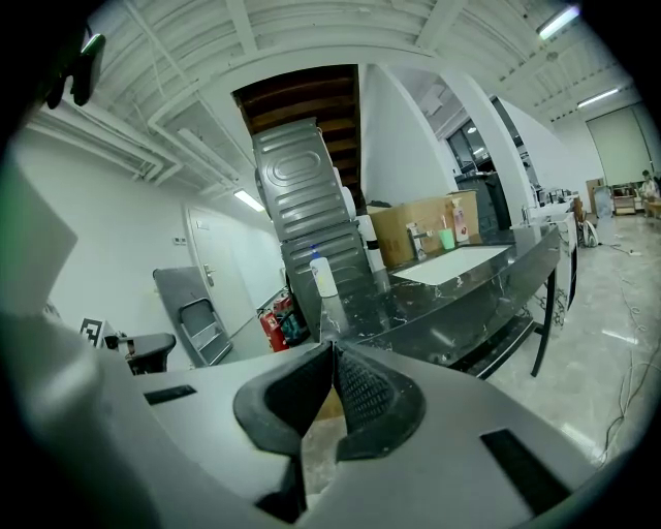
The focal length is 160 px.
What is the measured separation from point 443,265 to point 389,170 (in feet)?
4.89

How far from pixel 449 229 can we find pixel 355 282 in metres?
0.53

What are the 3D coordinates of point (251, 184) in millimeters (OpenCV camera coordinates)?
(-1607, -1567, 2629)

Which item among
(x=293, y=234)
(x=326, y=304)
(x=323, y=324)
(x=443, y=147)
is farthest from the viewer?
(x=443, y=147)

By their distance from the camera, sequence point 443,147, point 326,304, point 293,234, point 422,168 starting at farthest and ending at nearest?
point 443,147, point 422,168, point 293,234, point 326,304

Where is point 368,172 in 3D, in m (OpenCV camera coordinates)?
(0.513, -1.392, 2.105)

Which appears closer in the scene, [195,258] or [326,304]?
[326,304]

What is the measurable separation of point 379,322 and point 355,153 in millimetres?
2337

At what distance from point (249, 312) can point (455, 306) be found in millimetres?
3285

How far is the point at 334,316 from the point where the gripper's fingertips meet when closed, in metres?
0.28

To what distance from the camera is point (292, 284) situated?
969 millimetres

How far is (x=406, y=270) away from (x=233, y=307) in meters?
2.75

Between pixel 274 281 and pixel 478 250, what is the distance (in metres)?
4.63

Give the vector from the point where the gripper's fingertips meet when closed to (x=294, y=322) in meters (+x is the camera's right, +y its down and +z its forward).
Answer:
(-0.390, 0.537, 1.392)

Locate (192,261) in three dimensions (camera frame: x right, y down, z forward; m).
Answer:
(-1.951, -0.039, 1.713)

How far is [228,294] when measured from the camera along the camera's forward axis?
232.6 cm

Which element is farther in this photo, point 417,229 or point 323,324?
point 417,229

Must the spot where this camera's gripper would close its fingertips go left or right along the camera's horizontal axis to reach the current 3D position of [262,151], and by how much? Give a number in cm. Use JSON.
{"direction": "left", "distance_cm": 48.0}

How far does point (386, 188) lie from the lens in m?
1.81

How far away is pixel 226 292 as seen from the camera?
229.0 centimetres

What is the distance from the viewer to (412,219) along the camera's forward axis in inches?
28.73

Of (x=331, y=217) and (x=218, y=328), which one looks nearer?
(x=331, y=217)

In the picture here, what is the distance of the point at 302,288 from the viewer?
0.97 meters

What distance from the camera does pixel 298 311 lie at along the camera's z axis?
1043 millimetres

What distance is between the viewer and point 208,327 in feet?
4.66

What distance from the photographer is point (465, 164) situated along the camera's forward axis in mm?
4442

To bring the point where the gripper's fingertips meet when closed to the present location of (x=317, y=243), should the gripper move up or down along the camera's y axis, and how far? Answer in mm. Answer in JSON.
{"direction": "up", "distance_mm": 187}
